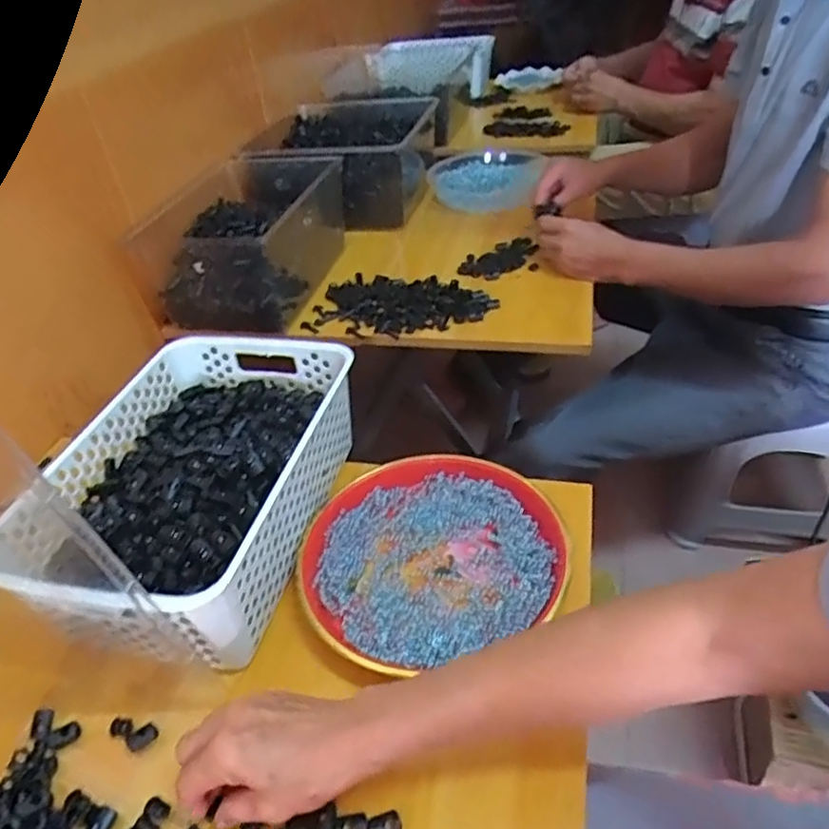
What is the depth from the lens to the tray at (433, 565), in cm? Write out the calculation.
Edge pixels: (297, 570), (570, 570)
True size across the view ≈ 23.0 cm
Size in pixels = 570 − 297 = 273 px
Focal length ≈ 630 px
Distance = focal length × true size / size in pixels = 630 × 23.0 / 273 = 53.1 cm
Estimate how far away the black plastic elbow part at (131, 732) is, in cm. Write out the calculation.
Edge pixels: (109, 728), (158, 737)
True size across the view ≈ 3.5 cm
Size in pixels = √((158 − 109)² + (737 − 728)²) = 50 px
Distance = focal length × true size / size in pixels = 630 × 3.5 / 50 = 44.1 cm
